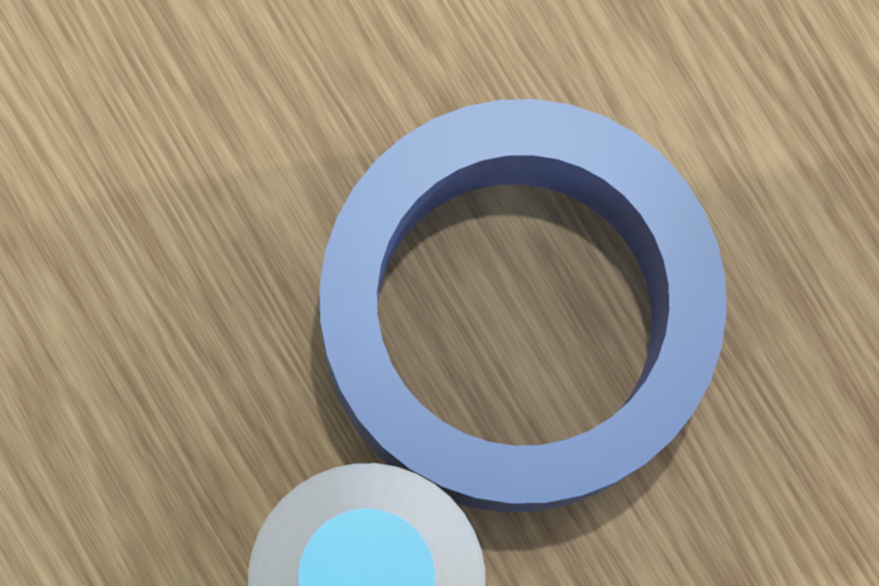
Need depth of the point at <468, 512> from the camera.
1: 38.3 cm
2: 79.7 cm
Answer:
2
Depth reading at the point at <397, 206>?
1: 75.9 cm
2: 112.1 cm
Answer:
1
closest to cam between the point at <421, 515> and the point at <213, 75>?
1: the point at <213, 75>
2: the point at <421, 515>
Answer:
2
